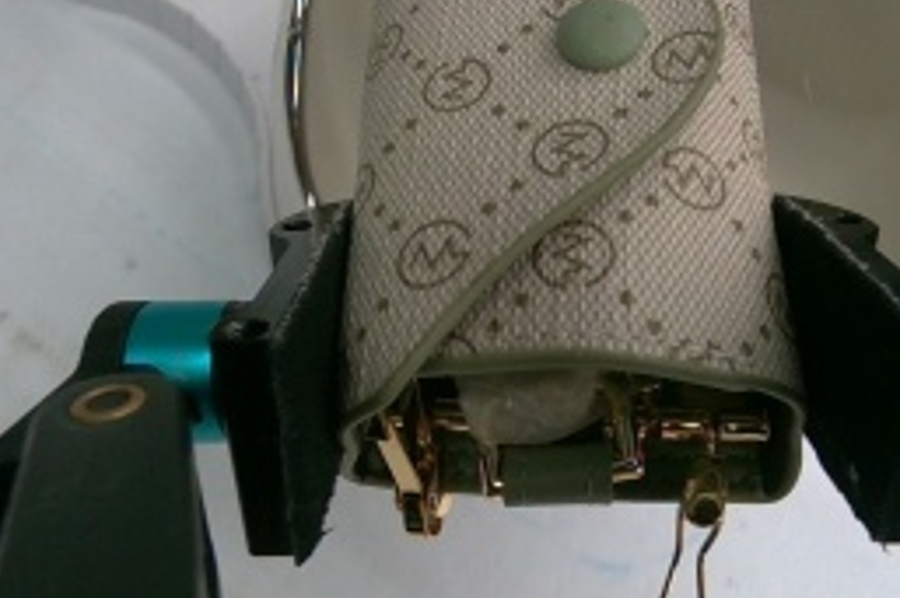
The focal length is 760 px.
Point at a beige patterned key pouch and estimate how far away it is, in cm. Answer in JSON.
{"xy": [562, 253], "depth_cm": 8.6}
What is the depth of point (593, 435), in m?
0.090
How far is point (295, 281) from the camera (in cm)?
8.3
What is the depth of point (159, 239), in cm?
18.9
